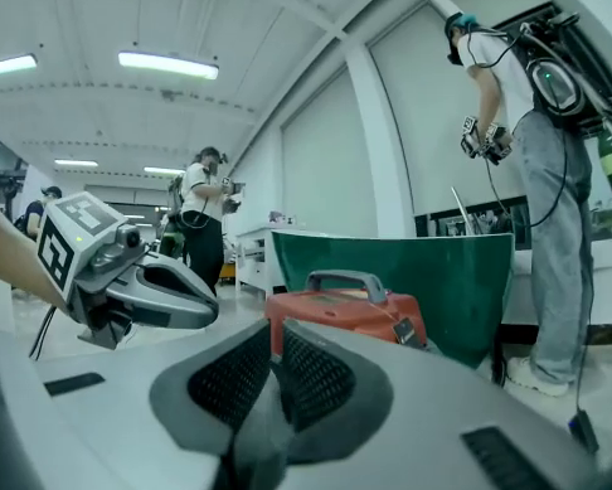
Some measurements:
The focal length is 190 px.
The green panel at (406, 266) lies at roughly 0.61 m from the camera.
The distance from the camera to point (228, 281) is 2.97 m.
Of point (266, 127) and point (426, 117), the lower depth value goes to point (426, 117).
